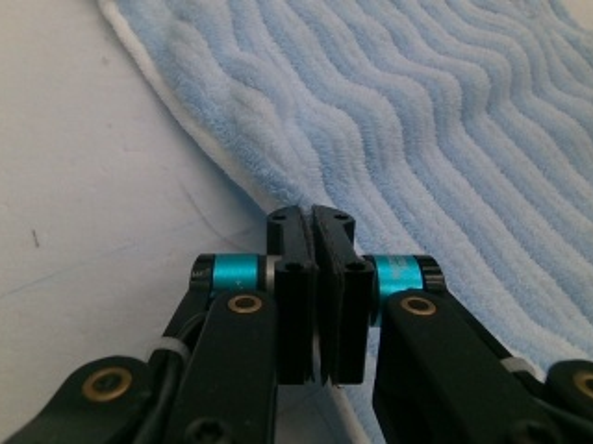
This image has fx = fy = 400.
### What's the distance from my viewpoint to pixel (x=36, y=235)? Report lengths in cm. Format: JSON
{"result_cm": 10.3}

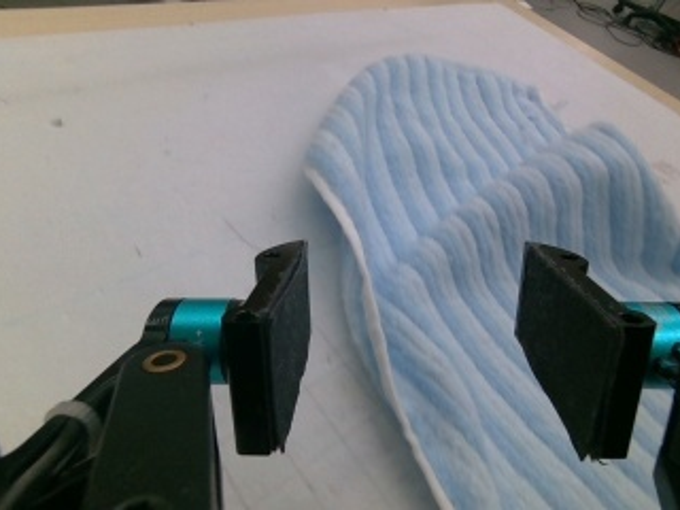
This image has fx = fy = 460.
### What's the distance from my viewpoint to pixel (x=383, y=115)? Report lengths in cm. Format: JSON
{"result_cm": 29.4}

